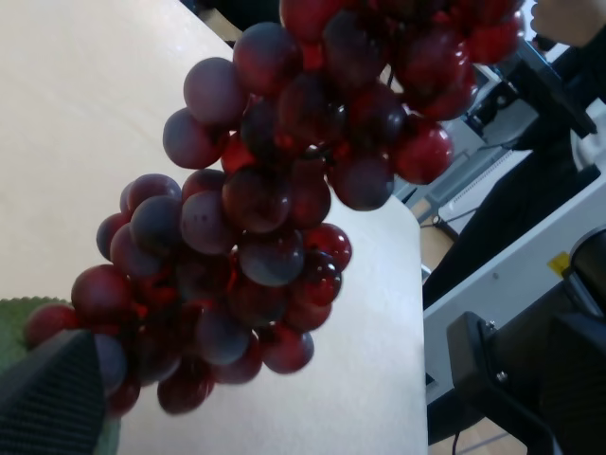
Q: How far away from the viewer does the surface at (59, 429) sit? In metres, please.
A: 0.101 metres
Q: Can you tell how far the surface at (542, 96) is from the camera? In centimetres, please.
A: 94.0 centimetres
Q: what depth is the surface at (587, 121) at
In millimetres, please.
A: 901 millimetres
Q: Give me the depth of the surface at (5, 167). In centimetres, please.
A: 33.8 centimetres
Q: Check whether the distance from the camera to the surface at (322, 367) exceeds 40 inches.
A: no
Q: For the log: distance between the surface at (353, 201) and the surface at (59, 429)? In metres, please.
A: 0.095 metres
